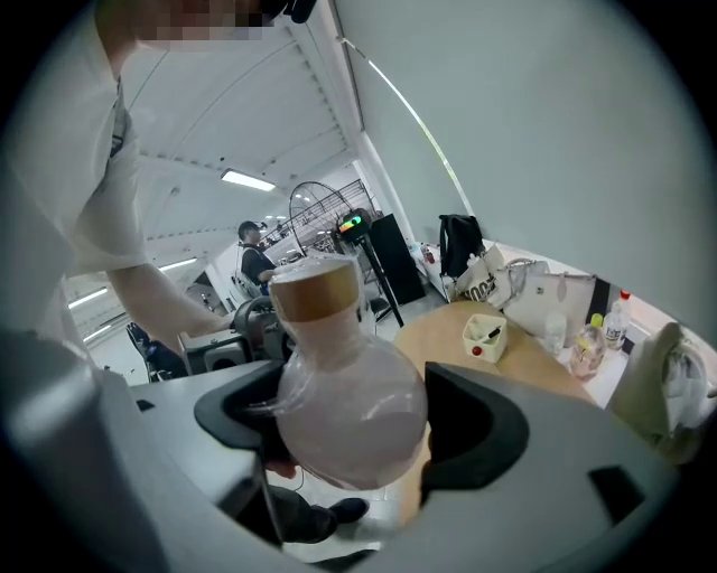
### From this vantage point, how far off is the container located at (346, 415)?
About 0.05 m

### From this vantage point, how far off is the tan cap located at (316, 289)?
About 0.06 m

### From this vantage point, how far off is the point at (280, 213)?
About 4.62 m

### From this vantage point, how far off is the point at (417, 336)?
About 0.77 m

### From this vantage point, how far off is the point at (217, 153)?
About 1.64 m

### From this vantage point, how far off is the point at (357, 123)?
About 2.16 m

